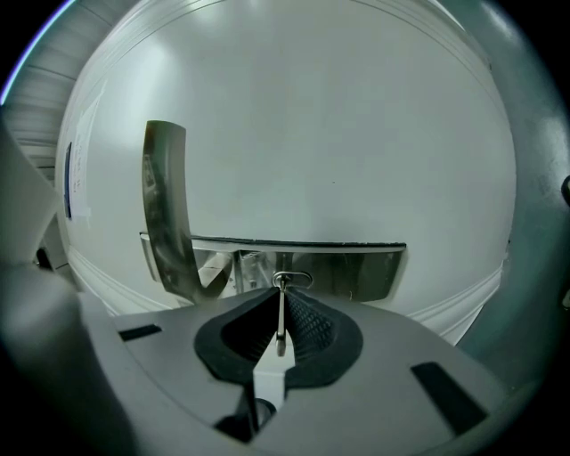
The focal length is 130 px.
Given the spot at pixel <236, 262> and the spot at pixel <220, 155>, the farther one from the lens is the spot at pixel <236, 262>.
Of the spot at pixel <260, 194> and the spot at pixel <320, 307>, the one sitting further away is the spot at pixel <260, 194>.
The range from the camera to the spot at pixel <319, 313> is 63 mm.
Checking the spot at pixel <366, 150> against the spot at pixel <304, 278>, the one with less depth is the spot at pixel <366, 150>.
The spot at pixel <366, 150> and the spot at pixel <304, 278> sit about 136 mm from each other.
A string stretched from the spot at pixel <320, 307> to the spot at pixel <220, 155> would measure 137 mm.
